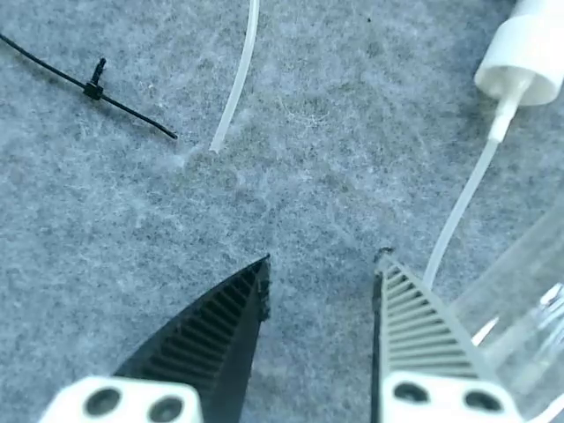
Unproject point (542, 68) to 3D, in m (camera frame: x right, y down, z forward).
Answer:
(0.073, -0.040, 0.111)

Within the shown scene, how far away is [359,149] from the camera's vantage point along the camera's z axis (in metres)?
0.133

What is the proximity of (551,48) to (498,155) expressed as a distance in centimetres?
3.3

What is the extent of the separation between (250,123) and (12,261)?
9.9 cm

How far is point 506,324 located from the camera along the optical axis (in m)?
0.126

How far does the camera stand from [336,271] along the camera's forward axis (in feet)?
0.435

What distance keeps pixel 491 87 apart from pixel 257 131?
7.6 cm

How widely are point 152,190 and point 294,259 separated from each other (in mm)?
56

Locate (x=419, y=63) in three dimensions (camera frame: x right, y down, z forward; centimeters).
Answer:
(4.6, -4.9, 13.2)

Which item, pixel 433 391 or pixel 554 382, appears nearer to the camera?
pixel 433 391

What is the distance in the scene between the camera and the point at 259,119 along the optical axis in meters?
0.137

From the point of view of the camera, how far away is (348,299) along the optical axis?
5.20 inches

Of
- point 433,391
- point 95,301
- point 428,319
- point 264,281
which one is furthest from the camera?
point 95,301

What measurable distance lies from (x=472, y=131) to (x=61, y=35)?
149 millimetres

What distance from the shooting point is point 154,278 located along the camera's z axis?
139mm

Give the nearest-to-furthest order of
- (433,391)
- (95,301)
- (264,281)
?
(433,391) < (264,281) < (95,301)

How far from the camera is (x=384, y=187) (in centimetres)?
13.2

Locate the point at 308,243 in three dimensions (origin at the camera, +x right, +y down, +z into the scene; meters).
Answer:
(0.009, 0.011, 0.134)

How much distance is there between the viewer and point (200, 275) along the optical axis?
0.451 feet

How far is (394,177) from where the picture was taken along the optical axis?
0.132 metres

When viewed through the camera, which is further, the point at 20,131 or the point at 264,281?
the point at 20,131

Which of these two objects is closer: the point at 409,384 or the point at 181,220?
the point at 409,384

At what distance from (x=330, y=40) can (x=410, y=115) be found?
0.037 meters
